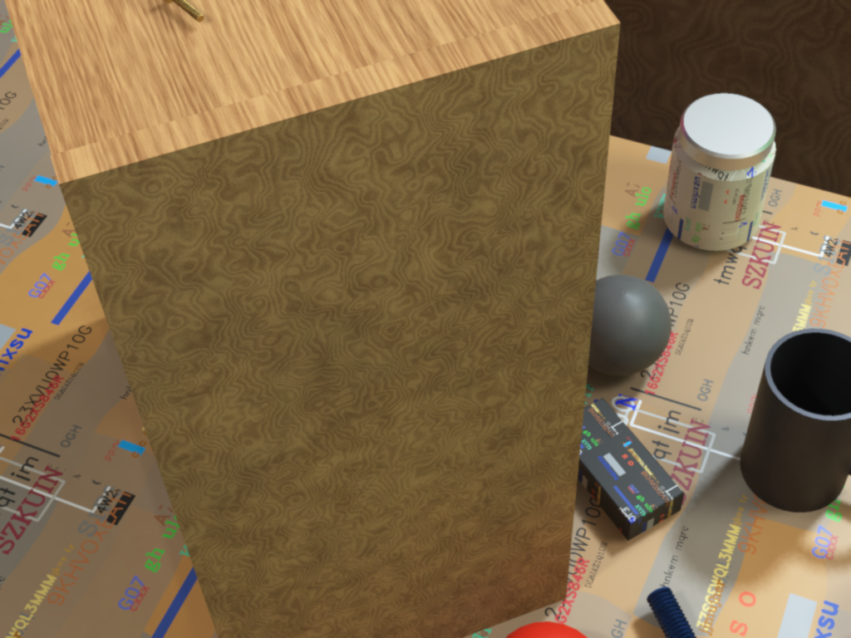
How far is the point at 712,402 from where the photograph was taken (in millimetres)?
899

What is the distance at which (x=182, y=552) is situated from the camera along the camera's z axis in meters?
0.843

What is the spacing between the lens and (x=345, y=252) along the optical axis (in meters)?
0.512

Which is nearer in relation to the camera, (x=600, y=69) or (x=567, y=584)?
(x=600, y=69)

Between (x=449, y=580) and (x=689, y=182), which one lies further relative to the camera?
(x=689, y=182)

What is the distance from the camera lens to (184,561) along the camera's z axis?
0.839m

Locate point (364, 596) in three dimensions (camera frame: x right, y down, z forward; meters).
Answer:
(-0.032, 0.146, 0.719)

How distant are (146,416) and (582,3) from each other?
0.231 meters

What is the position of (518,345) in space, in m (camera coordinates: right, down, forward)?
(0.041, 0.012, 0.600)

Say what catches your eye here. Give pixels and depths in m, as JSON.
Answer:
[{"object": "jar", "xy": [720, 172], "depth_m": 0.918}]

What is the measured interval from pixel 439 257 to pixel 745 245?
502 millimetres

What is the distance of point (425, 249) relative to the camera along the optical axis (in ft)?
1.732

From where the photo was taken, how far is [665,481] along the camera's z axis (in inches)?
32.94

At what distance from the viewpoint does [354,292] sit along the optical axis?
0.531 m

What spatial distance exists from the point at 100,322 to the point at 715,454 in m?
0.431

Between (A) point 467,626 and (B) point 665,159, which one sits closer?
(A) point 467,626

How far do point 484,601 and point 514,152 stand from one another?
35.1 cm

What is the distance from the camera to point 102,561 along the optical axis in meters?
0.841
